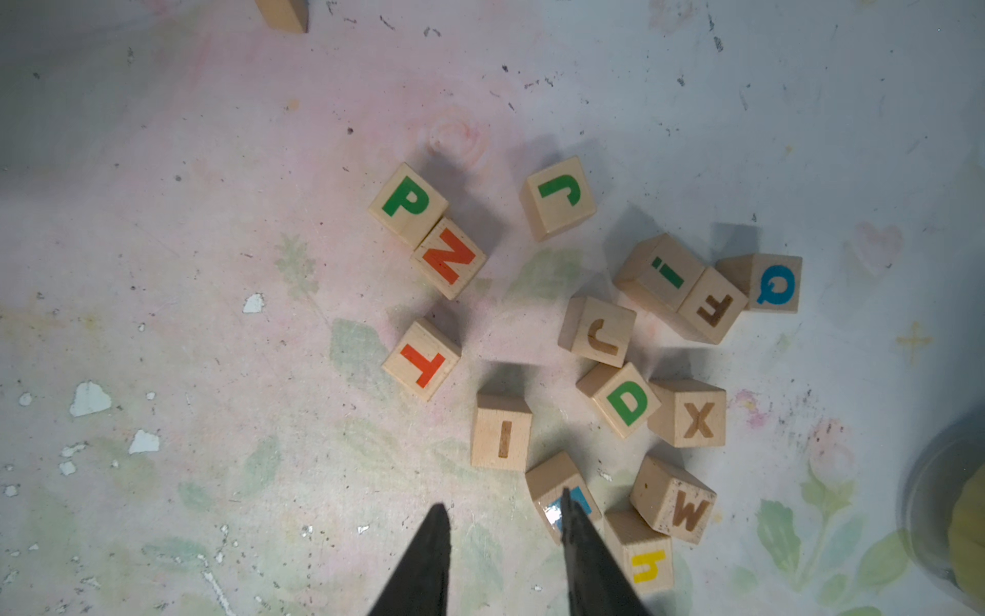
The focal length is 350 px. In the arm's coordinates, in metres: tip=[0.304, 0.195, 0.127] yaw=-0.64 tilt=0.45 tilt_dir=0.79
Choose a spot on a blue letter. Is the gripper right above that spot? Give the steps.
Blue letter: at (549, 482)
Where the gripper would land: (486, 417)
Gap right in the image ≈ 0.035 m
Gap up in the image ≈ -0.037 m
Image right, in the arm's axes = (cos(yaw), sin(yaw)) = (cos(-0.64), sin(-0.64)) = (0.802, -0.597)
Image up, in the arm's axes = (-sin(yaw), cos(yaw)) = (0.597, 0.802)
Move = gap right × image right + gap up × image up = 0.035 × (0.802, -0.597) + (-0.037) × (0.597, 0.802) = (0.006, -0.051) m
Goal = tip + move = (0.304, 0.195) + (0.006, -0.051) = (0.310, 0.144) m
Length of the move = √(0.006² + (-0.051)²) = 0.051 m
Lined up (within 0.02 m)? 0.051 ≥ 0.02, so no
